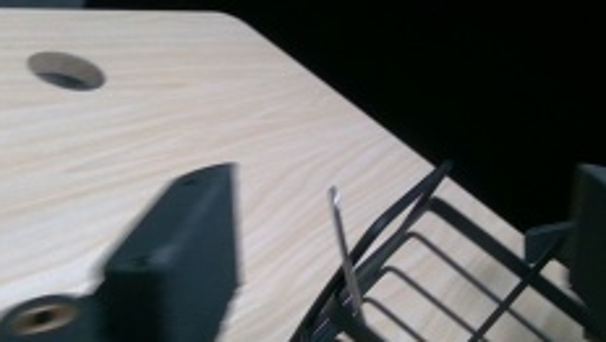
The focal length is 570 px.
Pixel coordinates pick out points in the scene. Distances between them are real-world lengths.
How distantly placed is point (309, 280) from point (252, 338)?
6.2 centimetres

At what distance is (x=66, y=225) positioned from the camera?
0.293 metres

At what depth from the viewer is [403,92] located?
1.419 metres

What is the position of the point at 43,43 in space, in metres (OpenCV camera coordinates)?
(-0.184, -0.092, 0.419)

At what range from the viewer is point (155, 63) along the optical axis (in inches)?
18.27

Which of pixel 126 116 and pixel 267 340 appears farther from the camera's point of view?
pixel 126 116

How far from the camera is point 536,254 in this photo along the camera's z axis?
35.8 centimetres

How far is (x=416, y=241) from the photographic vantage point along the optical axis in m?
0.420

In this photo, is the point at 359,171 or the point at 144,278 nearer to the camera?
the point at 144,278

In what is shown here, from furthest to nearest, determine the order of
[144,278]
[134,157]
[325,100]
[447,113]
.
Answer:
[447,113]
[325,100]
[134,157]
[144,278]

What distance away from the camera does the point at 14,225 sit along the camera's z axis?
0.280 metres

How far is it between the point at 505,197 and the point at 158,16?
1033mm

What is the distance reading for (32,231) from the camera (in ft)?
0.923

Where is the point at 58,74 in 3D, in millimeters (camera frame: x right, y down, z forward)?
(-163, -65, 395)

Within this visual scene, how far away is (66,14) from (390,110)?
1072mm

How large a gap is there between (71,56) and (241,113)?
12.8 cm

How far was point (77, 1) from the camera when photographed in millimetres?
1931

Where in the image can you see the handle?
[351, 254]
